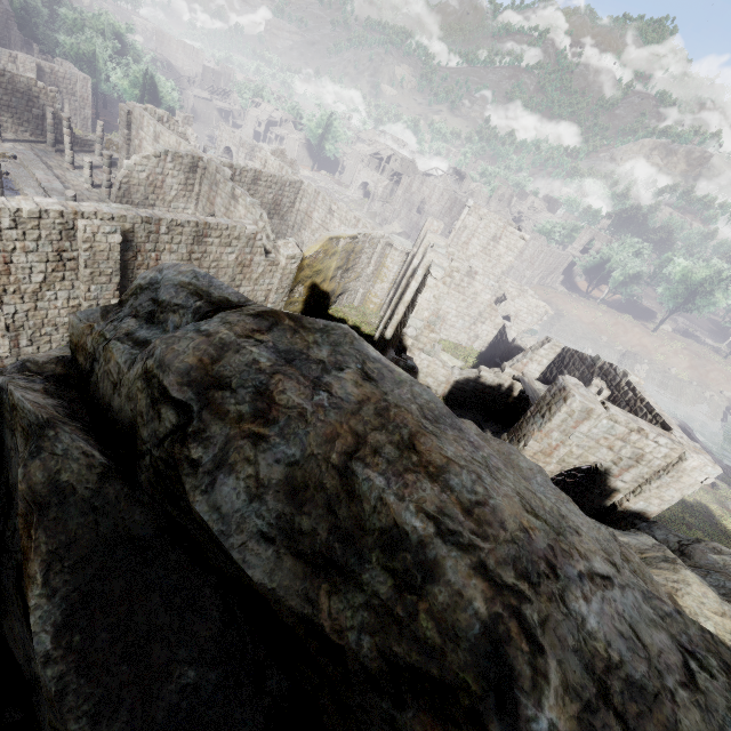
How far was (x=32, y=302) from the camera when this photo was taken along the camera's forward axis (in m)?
13.8

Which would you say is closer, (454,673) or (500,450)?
(454,673)

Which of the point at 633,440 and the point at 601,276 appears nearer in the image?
the point at 633,440

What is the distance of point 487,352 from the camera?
3162 centimetres

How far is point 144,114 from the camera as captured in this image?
89.8ft

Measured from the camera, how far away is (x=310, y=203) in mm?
32219

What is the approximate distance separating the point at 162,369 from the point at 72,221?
15.6m

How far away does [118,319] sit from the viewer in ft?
8.46

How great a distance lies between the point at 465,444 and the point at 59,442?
2048 millimetres

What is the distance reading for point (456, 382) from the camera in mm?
23547

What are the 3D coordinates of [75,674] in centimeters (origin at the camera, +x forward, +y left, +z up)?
(158, 125, -133)

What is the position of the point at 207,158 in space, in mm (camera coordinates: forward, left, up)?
(24297, 10516, 13781)

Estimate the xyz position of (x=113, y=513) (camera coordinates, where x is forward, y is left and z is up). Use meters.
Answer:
(1.82, 1.25, -0.74)

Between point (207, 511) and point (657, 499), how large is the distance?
16556 mm

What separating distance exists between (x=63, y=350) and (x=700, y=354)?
75996mm

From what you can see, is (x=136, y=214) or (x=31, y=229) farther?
(x=136, y=214)

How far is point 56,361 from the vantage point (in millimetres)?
2844

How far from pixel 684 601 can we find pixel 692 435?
3462 cm

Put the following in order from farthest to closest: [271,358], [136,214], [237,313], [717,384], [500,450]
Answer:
[717,384] → [136,214] → [500,450] → [237,313] → [271,358]

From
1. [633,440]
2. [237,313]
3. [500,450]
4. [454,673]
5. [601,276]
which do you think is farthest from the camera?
[601,276]

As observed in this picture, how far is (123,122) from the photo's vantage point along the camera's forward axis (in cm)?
2842

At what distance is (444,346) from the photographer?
3091 cm

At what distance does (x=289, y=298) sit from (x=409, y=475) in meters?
24.3
